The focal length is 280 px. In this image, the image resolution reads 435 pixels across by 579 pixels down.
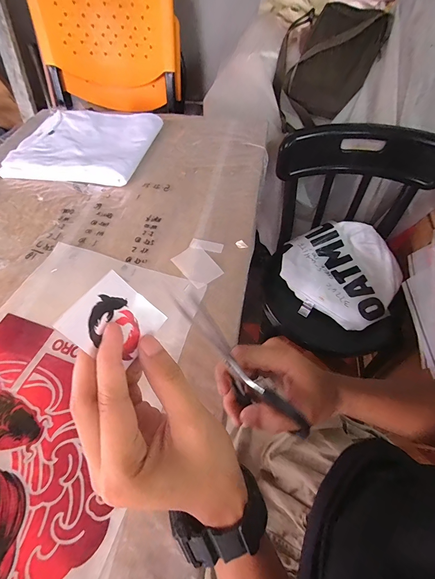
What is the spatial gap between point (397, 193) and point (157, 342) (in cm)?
81.8

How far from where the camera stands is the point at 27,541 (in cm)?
24.9

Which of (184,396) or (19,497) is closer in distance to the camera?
(184,396)

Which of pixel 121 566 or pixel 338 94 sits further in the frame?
pixel 338 94

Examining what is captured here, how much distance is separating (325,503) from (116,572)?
12.41 inches

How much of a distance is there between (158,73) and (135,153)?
0.673 metres

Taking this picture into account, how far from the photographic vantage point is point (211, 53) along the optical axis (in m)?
1.105

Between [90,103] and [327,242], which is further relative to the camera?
[90,103]

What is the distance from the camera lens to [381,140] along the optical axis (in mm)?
662

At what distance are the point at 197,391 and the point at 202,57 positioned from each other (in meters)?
1.318

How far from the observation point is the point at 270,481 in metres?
0.487

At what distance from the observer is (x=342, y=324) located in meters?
0.724

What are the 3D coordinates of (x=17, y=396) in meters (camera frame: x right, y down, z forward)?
(-0.222, 0.119, 0.315)

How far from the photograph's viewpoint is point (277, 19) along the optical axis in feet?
2.710

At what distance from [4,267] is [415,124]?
3.181 ft

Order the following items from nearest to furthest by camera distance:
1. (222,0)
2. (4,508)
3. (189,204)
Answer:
(4,508) < (189,204) < (222,0)

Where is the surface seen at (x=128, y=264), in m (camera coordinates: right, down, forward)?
(-0.131, -0.037, 0.420)

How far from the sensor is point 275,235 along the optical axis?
0.917 m

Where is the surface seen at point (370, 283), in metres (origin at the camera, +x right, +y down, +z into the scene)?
(0.418, -0.015, 0.777)

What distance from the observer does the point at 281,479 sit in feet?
1.597

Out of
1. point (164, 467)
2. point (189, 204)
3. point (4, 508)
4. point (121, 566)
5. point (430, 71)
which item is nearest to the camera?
point (164, 467)

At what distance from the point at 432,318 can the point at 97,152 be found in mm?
773

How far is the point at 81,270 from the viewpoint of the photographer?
0.413 meters
